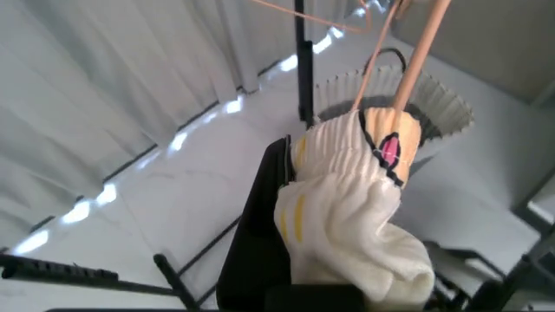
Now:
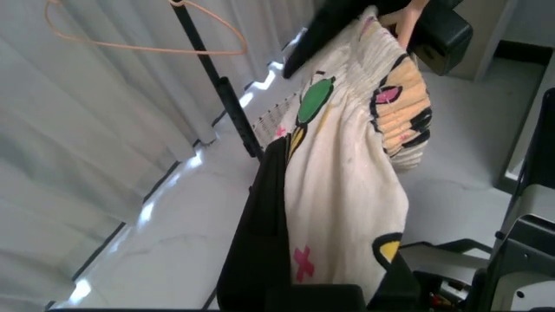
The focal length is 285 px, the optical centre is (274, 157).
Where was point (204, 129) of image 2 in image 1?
[250, 77]
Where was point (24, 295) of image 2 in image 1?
[64, 184]
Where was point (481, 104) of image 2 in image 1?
[528, 130]
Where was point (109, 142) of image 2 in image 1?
[162, 66]
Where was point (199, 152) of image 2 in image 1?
[240, 97]
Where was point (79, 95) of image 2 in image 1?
[147, 13]
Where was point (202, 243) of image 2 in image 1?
[224, 184]
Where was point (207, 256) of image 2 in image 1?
[226, 196]
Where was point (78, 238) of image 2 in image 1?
[114, 147]
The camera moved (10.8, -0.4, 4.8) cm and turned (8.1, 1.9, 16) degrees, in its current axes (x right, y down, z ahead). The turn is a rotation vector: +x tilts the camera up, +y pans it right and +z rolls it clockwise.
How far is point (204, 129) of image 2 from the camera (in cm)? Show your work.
In image 1: (250, 77)
Lens distortion: small
With the camera's turn undone = (250, 77) rotated by (-8.1, -1.9, -16) degrees = (226, 129)
Shift in x = 226 - 204 = 22 px
Pixels from centre = 226 - 274 = -48 px
Depth = (focal length * move right - pixels from centre * move ahead) / shift = (285 * 10.8 - (-48) * 4.8) / 22 = (3078 - (-230.4)) / 22 = 3308.4 / 22 = 150.4 cm
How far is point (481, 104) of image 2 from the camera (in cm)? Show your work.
In image 1: (528, 130)
Lens distortion: small
With the camera's turn undone = (528, 130) rotated by (-8.1, -1.9, -16) degrees = (496, 106)
Shift in x = 496 - 481 = 15 px
Pixels from centre = 496 - 274 = 222 px
Depth = (focal length * move right - pixels from centre * move ahead) / shift = (285 * 10.8 - 222 * 4.8) / 15 = (3078 - 1065.6) / 15 = 2012.4 / 15 = 134.2 cm
